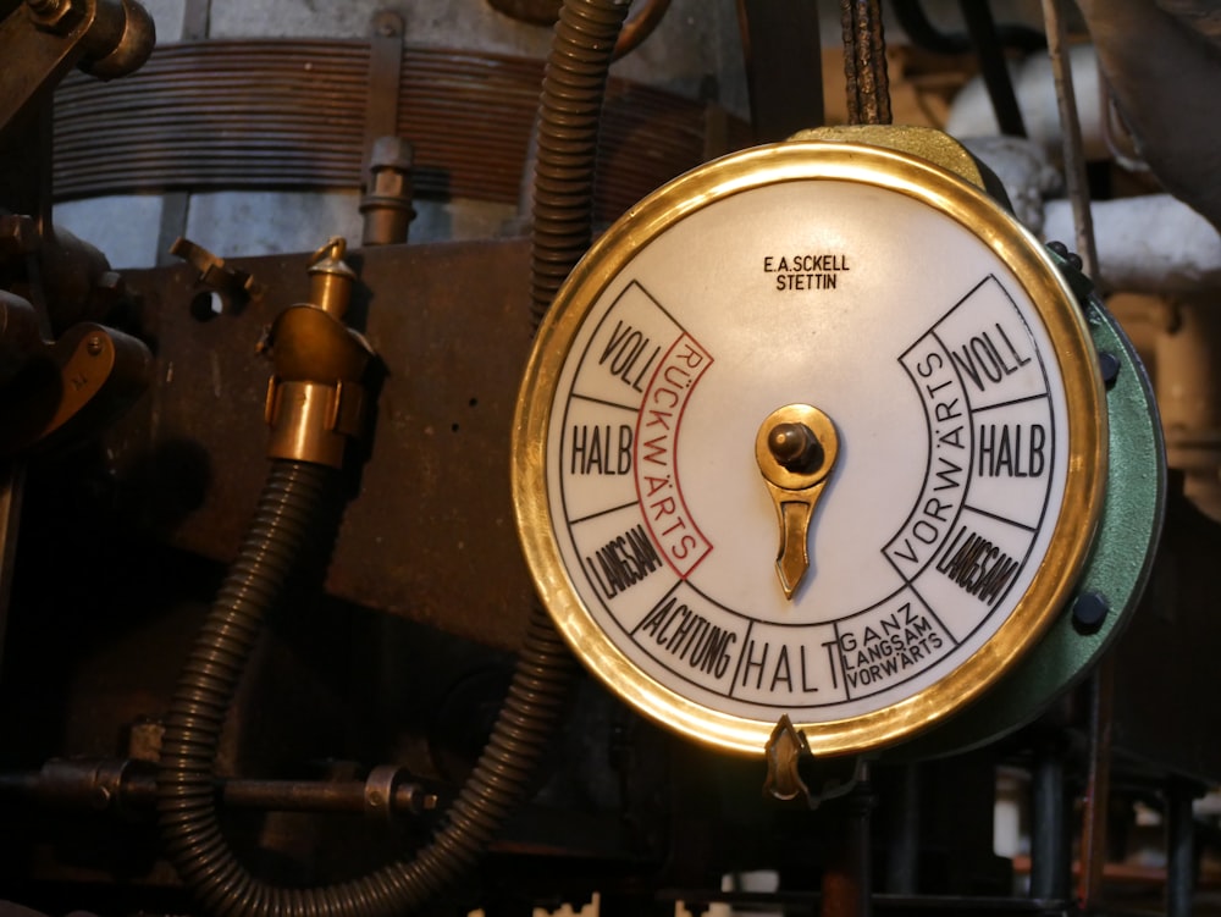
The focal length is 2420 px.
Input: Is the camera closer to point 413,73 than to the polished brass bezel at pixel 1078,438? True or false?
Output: false
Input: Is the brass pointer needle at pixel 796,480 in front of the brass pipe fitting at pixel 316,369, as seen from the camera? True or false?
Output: true
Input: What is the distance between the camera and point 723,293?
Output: 126.7cm
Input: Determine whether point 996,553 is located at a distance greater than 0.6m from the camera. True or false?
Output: true
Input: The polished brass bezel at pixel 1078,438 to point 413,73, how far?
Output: 69.0cm
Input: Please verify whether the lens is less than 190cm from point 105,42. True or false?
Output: true
